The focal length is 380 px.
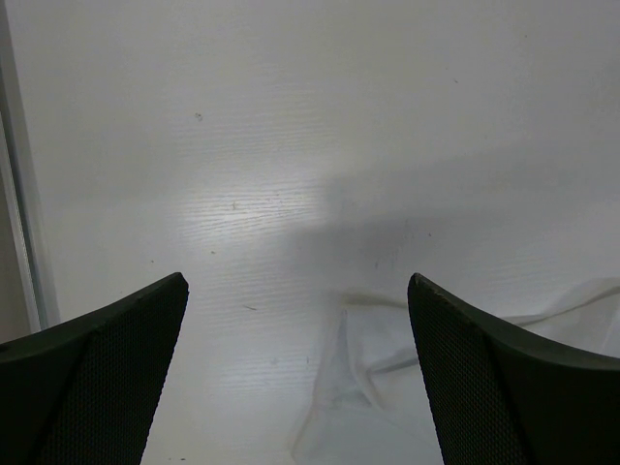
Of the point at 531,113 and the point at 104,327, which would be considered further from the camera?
the point at 531,113

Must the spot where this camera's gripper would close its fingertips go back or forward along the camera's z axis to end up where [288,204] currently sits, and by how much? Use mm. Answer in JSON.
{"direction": "forward", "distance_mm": 173}

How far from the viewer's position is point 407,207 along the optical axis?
0.318 meters

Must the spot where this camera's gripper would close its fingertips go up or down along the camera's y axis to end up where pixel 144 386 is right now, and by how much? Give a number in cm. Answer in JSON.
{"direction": "down", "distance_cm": 2.7}

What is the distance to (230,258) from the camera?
0.329m

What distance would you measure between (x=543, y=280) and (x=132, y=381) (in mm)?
325

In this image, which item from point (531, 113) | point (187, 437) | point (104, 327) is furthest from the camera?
point (187, 437)

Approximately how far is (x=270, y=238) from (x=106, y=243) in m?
0.147

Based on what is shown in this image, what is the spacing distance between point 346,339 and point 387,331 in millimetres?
36

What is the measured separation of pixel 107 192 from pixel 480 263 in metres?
0.327

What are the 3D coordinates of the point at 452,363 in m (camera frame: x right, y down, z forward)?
(0.038, 0.034, 0.100)

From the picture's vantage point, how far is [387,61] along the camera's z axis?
31.0 cm

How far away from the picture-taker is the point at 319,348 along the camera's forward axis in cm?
33.1

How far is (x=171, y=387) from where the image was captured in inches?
13.43

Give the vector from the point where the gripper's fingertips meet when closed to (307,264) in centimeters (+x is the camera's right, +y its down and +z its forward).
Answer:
(0.4, 0.8, 17.7)

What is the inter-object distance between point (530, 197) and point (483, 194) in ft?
0.125

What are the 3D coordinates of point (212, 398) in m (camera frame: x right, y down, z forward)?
(-0.088, 0.146, 0.340)

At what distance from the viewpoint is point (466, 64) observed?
1.006 ft

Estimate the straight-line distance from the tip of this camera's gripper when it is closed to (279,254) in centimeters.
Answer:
17.8

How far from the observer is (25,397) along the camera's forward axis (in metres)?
0.065

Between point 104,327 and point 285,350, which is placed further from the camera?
point 285,350

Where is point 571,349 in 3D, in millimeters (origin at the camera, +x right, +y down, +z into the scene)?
(54, 23, 78)

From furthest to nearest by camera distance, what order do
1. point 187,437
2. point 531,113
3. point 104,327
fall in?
point 187,437 > point 531,113 > point 104,327

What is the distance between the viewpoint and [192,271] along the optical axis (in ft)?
1.088

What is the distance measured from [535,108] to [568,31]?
0.064 m

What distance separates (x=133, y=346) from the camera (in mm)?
103

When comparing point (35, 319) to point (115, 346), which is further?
point (35, 319)
